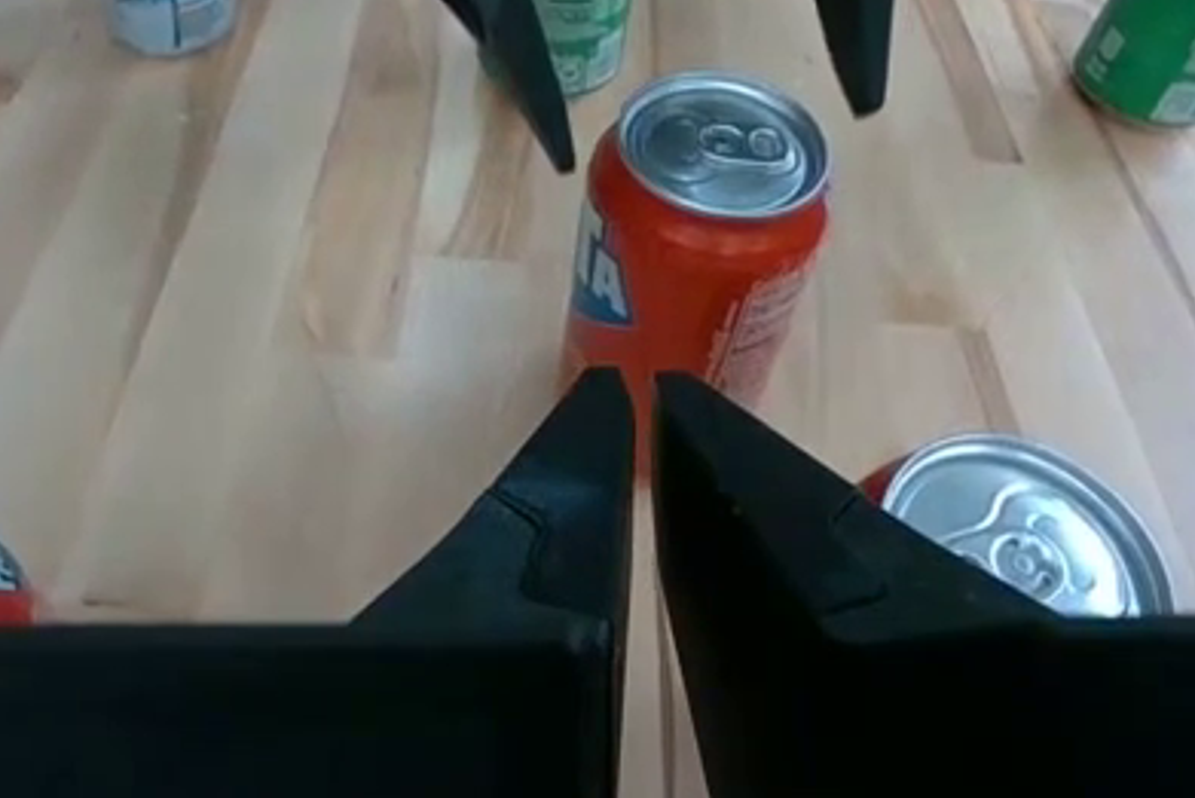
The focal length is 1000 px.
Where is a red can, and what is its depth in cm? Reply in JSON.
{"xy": [704, 224], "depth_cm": 24.1}
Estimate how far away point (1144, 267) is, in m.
0.410
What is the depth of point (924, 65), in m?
0.493
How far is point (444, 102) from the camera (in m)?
0.443
